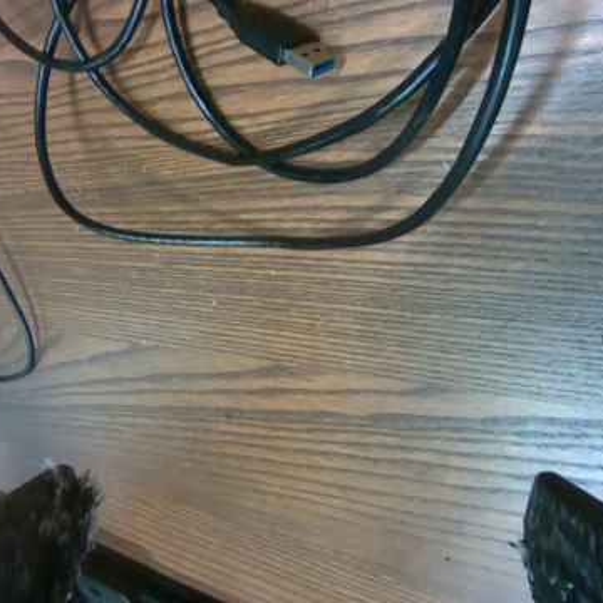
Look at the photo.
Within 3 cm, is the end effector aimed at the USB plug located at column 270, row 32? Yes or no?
no
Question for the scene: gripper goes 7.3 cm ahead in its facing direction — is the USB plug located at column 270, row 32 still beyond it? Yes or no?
yes
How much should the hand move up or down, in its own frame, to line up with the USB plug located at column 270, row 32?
up: 7.7 cm
